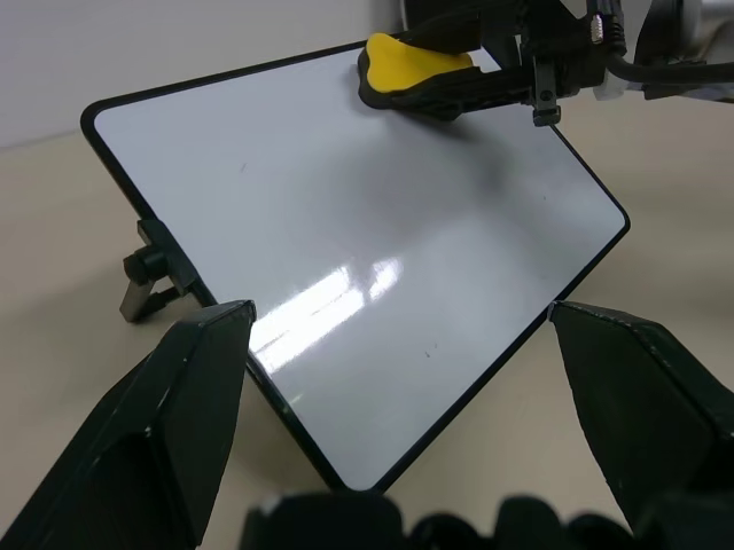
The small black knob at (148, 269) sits 0.161 meters from the camera.
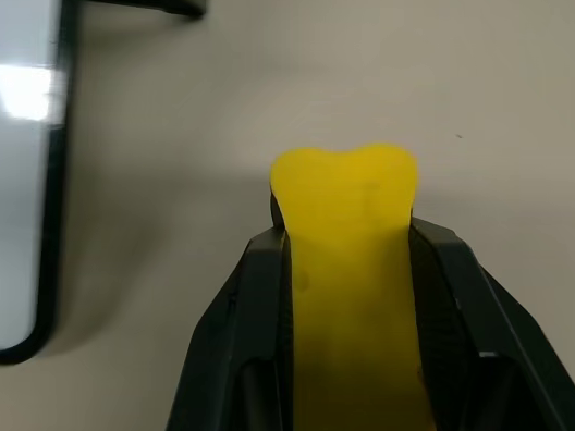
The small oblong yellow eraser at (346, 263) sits 0.090 meters from the camera.
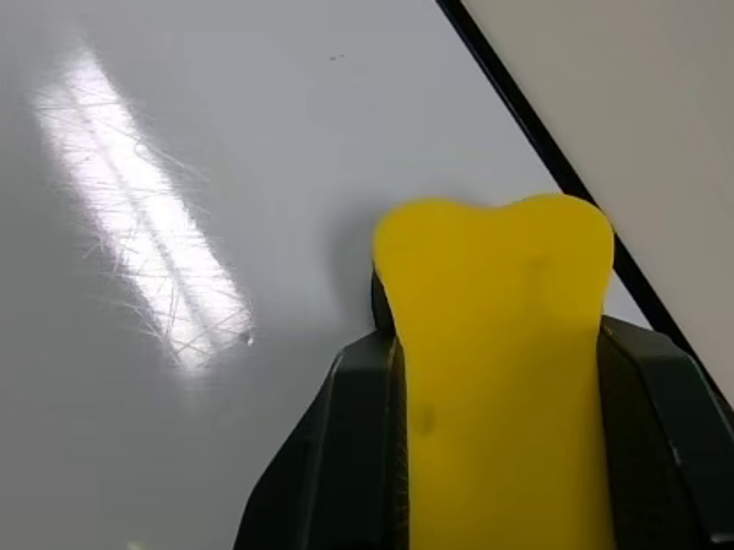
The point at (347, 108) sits 0.120 meters from the camera.
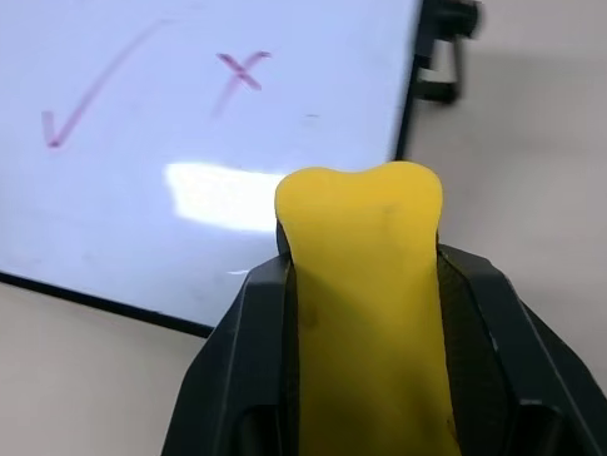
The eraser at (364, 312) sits 0.089 meters from the camera.
